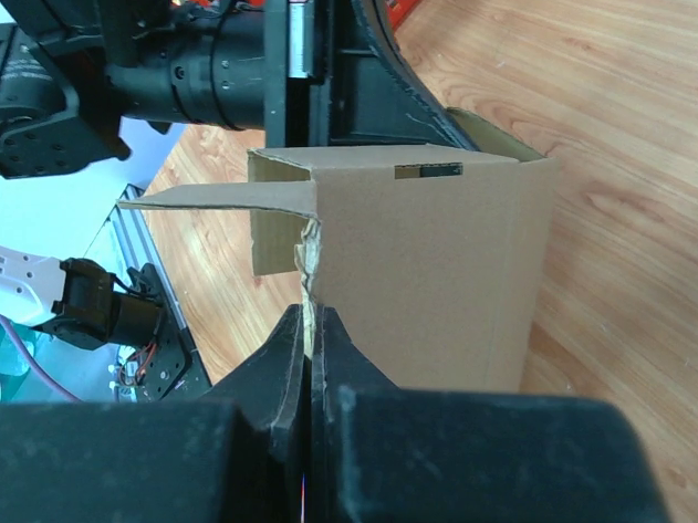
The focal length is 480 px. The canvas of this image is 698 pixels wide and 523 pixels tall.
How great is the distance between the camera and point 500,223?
0.188m

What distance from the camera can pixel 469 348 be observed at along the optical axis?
0.202 m

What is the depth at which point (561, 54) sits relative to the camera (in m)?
0.359

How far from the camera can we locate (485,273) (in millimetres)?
192

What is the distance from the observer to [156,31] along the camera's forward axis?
21.5 cm

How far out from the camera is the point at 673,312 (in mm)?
273

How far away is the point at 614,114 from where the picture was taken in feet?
1.061

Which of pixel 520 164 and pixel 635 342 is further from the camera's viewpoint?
pixel 635 342

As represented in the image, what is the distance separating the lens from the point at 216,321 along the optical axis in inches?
20.70

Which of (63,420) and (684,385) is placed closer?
(63,420)

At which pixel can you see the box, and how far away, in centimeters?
(431, 273), 17.4 centimeters

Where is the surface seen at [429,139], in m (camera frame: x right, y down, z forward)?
(0.036, -0.055, 0.216)

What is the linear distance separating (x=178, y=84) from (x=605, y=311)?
10.65 inches

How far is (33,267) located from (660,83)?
54.4 centimetres

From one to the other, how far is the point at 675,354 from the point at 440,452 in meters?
0.291

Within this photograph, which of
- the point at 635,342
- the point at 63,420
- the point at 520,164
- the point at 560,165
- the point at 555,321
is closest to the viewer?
the point at 63,420

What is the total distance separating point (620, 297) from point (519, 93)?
6.78 inches

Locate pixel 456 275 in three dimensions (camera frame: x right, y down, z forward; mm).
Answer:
(40, 5, 182)
